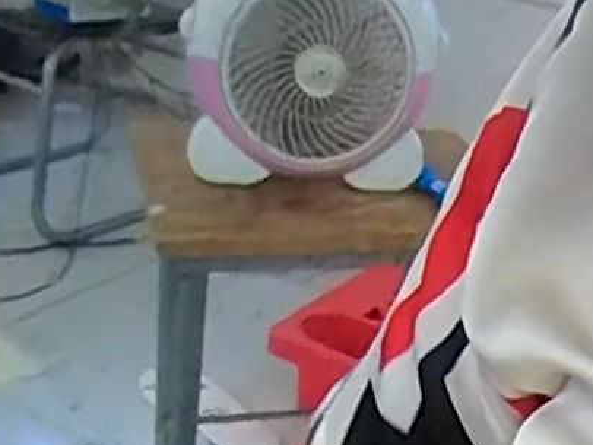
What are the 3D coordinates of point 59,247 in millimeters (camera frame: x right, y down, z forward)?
(-477, 49, 1998)

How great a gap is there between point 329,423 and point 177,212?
1.852 feet

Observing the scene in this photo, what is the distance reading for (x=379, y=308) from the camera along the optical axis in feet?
5.269

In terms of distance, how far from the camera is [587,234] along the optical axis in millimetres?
255

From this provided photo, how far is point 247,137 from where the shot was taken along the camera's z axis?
96.4 centimetres

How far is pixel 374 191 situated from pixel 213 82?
0.210 m

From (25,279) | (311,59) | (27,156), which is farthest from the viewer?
(27,156)

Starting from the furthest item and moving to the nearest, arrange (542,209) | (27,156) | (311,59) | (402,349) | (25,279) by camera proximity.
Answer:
1. (27,156)
2. (25,279)
3. (311,59)
4. (402,349)
5. (542,209)

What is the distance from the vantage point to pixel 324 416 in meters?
0.383

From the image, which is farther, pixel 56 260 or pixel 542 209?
pixel 56 260

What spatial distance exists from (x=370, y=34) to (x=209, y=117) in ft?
0.582

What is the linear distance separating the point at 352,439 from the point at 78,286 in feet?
4.964

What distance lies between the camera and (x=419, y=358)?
0.324 metres

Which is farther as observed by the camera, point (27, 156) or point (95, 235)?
point (27, 156)

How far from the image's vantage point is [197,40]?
920 mm

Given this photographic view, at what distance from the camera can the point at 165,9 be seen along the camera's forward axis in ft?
6.562

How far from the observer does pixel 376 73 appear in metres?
0.971

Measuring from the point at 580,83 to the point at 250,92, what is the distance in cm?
71.9

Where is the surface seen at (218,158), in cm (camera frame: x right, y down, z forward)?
(-7.6, -6.3, 95.6)

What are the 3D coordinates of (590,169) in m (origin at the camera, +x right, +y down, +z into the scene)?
(0.077, -0.014, 0.251)

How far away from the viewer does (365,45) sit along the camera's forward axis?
0.949 metres

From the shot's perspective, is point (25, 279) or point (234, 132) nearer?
point (234, 132)

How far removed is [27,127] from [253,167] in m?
1.470
